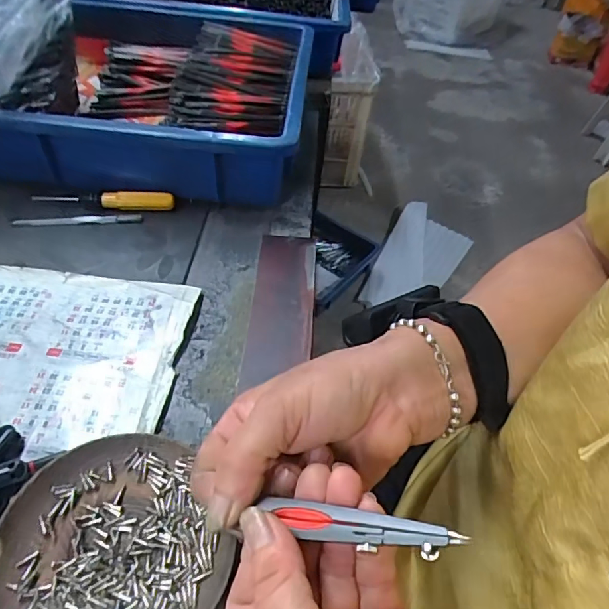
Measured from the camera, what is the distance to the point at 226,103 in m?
0.454

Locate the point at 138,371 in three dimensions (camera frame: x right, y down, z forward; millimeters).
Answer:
(-113, 46, 332)

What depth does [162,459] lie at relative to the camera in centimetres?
28.2

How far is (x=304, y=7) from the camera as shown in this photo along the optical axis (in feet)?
2.622

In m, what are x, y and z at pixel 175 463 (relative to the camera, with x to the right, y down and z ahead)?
(-0.074, 0.092, 0.279)

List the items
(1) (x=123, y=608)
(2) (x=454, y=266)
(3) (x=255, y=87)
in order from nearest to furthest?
1. (1) (x=123, y=608)
2. (3) (x=255, y=87)
3. (2) (x=454, y=266)

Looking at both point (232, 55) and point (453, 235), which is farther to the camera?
point (453, 235)

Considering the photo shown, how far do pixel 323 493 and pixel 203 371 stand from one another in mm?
160

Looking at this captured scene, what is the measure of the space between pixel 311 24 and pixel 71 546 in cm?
61.6

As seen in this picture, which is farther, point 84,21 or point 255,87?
point 84,21

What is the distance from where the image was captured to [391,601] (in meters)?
0.191

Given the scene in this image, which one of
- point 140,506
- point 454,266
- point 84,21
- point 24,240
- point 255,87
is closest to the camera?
point 140,506

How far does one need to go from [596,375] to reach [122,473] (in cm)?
24.8

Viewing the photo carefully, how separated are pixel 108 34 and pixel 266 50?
0.698 feet

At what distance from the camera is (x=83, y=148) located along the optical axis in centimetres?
42.1

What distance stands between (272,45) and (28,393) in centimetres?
47.8

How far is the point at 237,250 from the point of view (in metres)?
0.425

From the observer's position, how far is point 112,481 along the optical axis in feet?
0.903

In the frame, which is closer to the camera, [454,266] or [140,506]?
[140,506]

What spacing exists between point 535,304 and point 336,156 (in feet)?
4.384

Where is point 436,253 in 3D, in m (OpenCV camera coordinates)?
(0.392, -0.152, 1.437)

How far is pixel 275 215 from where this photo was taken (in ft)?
1.511

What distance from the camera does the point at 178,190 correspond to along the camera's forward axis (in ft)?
1.486
